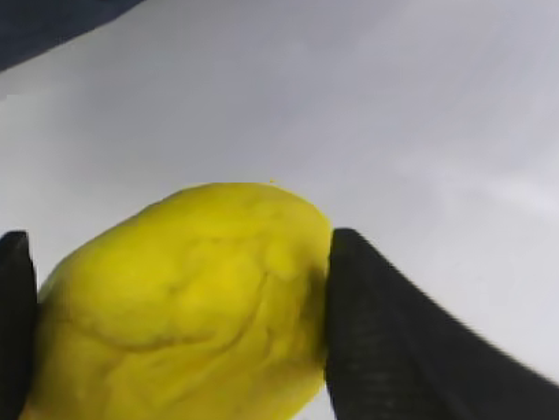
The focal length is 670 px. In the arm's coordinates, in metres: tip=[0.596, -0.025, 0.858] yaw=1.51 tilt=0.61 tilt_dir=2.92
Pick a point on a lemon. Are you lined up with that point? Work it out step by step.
Lemon: pixel (182, 341)
Spot straight below the gripper: (178, 276)
Offset right in the image ≈ 0.000 m
Offset up in the image ≈ -0.010 m
Image right, in the arm's axes = (cos(yaw), sin(yaw)) = (cos(1.51), sin(1.51)) = (0.061, 0.998)
Image up, in the arm's axes = (-sin(yaw), cos(yaw)) = (-0.998, 0.061)
Move = offset right × image right + offset up × image up = 0.000 × (0.061, 0.998) + (-0.010) × (-0.998, 0.061) = (0.010, -0.001) m
Goal = tip + move = (0.596, -0.025) + (0.010, -0.001) = (0.606, -0.026) m
Length of the move = √(0.010² + (-0.001)²) = 0.010 m
Lined up (within 0.02 m)? 0.010 < 0.02, so yes
